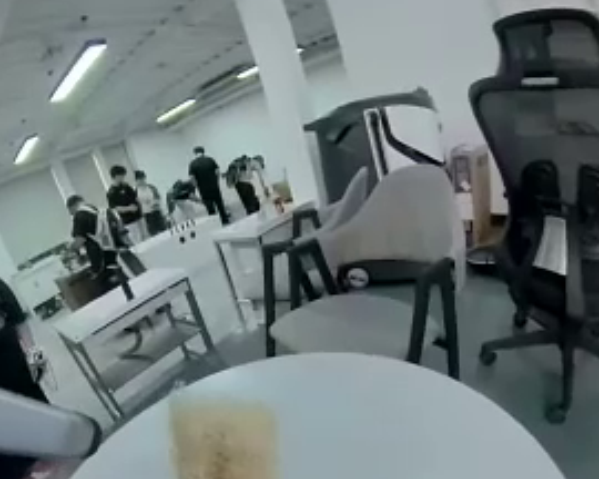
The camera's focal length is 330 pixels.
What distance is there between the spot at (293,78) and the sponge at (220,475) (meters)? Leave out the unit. 2.76
